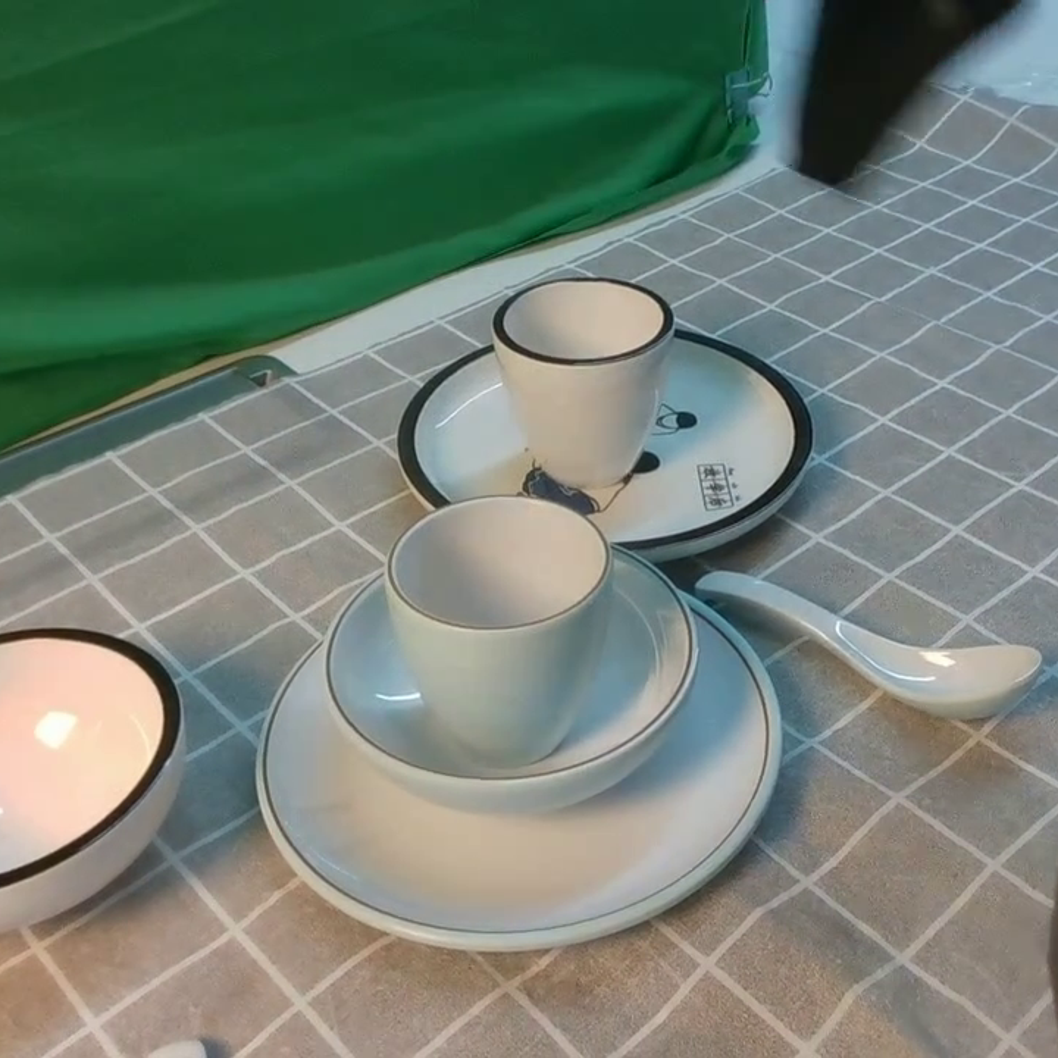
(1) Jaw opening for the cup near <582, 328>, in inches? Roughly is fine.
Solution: ~3 inches
